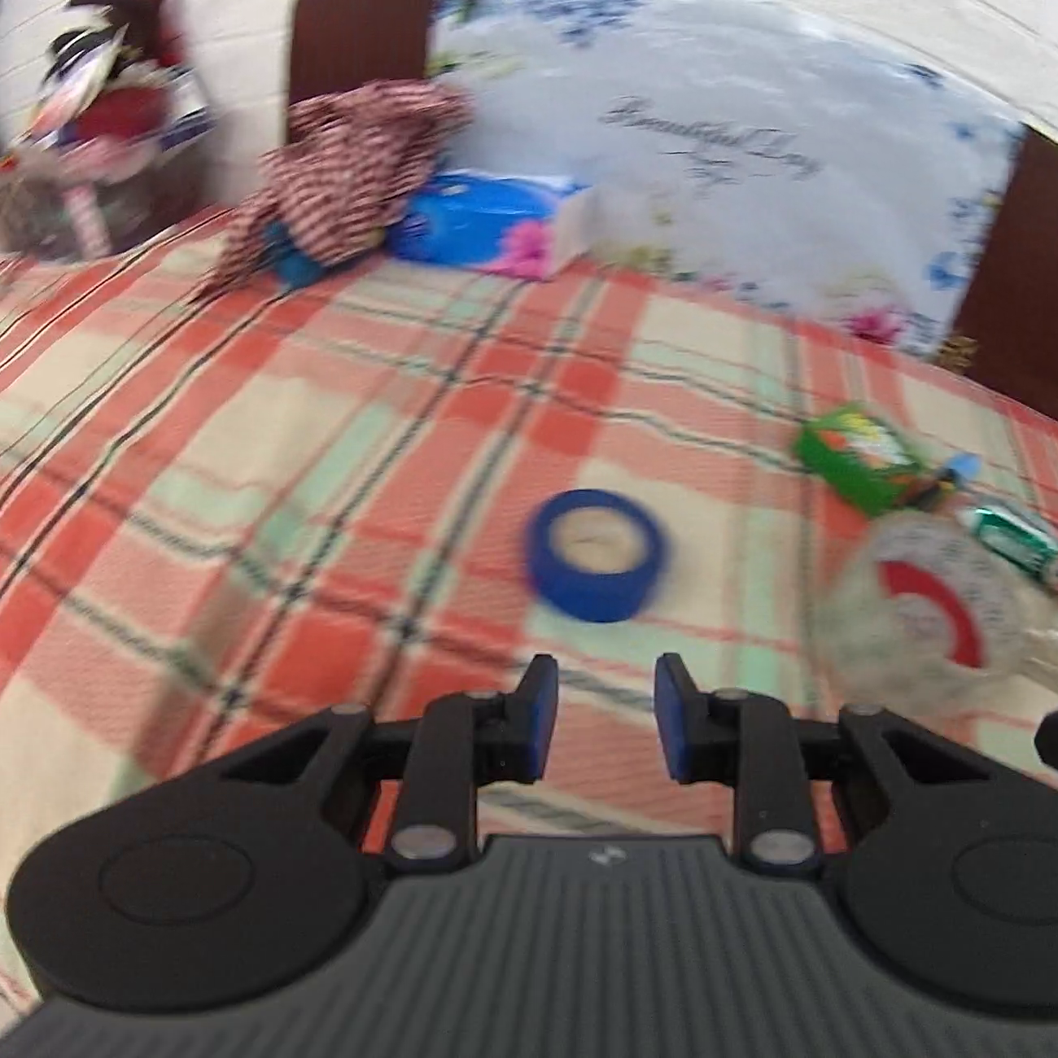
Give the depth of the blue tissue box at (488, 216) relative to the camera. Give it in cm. 38.2 centimetres.
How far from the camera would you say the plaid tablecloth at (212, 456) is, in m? 0.245 metres from the camera.
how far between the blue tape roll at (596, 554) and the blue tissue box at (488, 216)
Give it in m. Around 0.279 metres.
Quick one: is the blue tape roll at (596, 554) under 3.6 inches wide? yes
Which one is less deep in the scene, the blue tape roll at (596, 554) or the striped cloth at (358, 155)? The blue tape roll.
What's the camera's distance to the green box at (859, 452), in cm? Approximately 30.0 centimetres.
